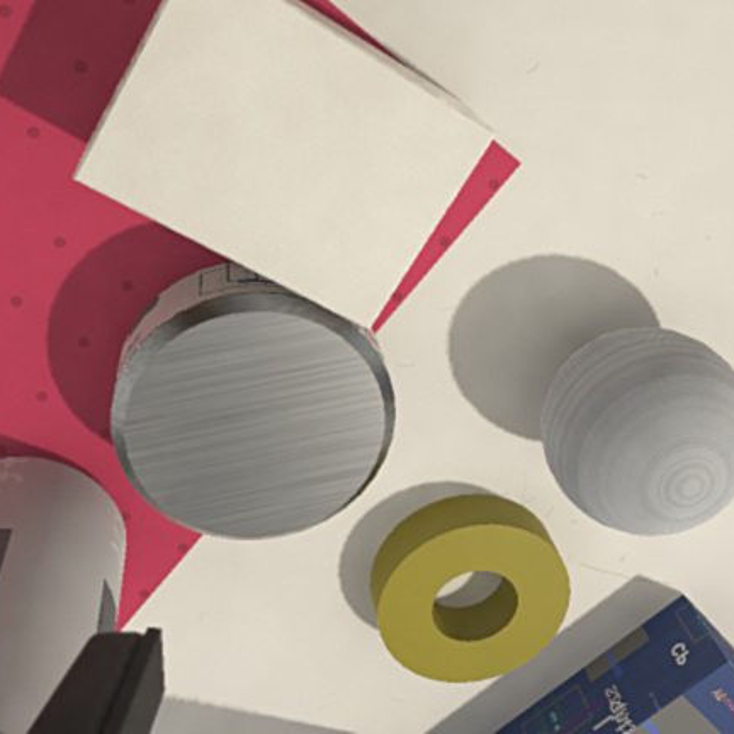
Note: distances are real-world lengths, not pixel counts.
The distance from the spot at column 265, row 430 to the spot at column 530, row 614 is 13.5 cm.
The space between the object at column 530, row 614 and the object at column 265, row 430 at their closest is 3.9 cm.
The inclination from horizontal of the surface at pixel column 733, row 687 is 0°.
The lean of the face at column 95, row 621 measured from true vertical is 0°.
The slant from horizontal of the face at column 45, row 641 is 90°.
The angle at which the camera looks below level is 62°.
